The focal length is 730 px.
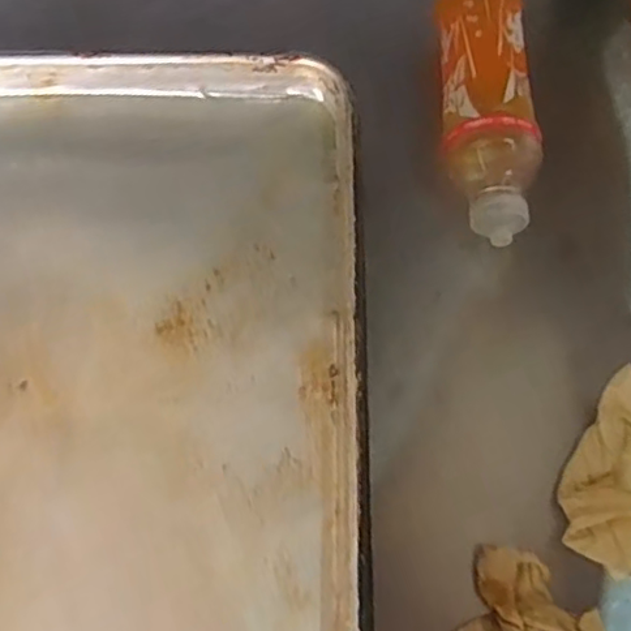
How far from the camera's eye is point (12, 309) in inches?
17.25

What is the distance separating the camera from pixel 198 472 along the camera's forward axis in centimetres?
39.8

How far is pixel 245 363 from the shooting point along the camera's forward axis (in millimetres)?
418

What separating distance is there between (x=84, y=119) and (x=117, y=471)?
0.228 meters

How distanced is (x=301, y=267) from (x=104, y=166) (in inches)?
5.69

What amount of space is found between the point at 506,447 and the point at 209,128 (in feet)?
0.936

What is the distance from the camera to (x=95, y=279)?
17.41 inches

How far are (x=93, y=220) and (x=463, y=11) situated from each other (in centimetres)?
30.4

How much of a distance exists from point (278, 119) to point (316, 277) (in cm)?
11.5

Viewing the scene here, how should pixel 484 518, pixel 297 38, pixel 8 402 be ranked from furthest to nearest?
1. pixel 297 38
2. pixel 484 518
3. pixel 8 402

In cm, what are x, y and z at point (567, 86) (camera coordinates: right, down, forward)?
(24.9, -22.7, 69.0)

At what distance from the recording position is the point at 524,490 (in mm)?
477

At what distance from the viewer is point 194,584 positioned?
0.379 metres

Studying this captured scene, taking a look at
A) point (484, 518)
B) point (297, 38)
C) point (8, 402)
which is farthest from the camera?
point (297, 38)

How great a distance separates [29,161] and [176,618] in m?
0.285

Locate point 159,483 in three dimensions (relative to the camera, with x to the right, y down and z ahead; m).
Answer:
(-0.079, 0.085, 0.397)

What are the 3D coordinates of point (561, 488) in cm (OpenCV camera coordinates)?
(15.5, 10.8, 45.7)

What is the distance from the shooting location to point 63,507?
0.396 m

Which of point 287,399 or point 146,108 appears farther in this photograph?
point 146,108

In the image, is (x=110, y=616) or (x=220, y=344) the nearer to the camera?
(x=110, y=616)

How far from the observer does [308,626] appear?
0.370 metres

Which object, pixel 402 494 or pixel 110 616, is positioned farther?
pixel 402 494

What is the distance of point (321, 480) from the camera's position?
0.392 m
